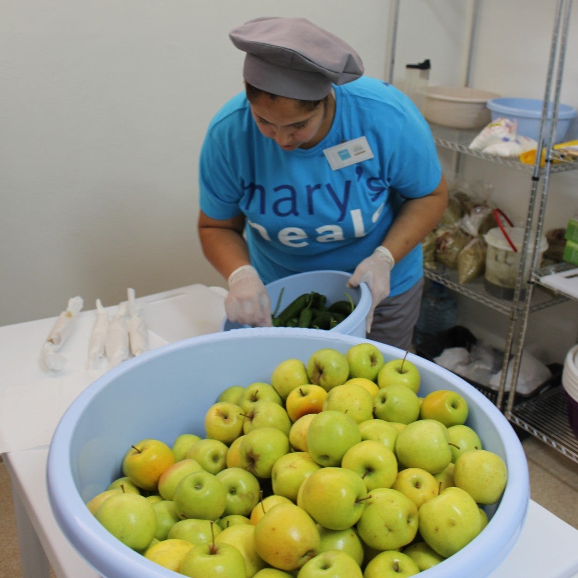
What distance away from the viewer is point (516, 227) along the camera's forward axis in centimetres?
237

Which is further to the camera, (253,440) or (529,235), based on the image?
(529,235)

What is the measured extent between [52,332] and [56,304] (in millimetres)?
973

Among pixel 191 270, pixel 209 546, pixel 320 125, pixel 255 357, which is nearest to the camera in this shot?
pixel 209 546

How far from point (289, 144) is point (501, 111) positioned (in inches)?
51.9

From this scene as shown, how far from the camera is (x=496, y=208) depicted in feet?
8.00

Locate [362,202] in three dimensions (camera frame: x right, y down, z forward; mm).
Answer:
(157, -185, 1322)

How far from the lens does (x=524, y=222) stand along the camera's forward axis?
2.47 m

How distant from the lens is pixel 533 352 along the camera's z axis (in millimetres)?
2535

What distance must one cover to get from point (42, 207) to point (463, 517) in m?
1.79

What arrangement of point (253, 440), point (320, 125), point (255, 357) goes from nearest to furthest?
point (253, 440) → point (255, 357) → point (320, 125)

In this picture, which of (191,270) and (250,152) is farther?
(191,270)

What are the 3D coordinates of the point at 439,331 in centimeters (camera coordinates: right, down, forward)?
(67, 19, 278)

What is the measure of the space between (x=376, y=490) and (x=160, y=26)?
5.95 feet

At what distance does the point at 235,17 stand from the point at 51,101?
27.5 inches

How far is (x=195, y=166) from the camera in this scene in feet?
7.50

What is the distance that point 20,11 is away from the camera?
181cm

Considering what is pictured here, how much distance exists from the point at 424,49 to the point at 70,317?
1960 mm

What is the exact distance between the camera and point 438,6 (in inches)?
101

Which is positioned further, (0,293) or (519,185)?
(519,185)

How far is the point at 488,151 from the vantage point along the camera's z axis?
2.13 meters

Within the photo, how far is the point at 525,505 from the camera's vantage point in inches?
25.9

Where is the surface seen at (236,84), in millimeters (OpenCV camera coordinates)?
(-192, -744, 2254)
